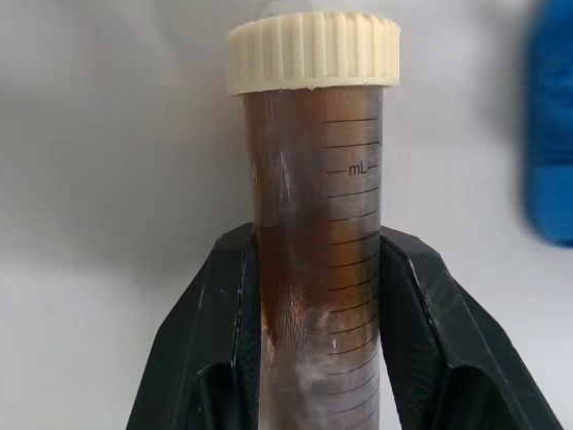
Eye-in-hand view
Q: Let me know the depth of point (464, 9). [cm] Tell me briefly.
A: Around 10.7 cm.
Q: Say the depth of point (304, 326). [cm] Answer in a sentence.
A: It's roughly 8.4 cm from the lens.
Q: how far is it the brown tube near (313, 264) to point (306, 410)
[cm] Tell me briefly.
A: About 3.4 cm apart.
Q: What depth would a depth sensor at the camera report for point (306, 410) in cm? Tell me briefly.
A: Close to 9.0 cm.
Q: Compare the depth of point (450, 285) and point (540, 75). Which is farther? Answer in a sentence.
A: Point (540, 75), it's more distant.
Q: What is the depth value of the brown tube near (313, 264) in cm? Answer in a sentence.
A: That's 8.0 cm.
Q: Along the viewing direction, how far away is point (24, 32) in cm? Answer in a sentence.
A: I'd say 8.3 cm.
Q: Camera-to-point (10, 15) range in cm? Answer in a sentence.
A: It's about 8.1 cm away.
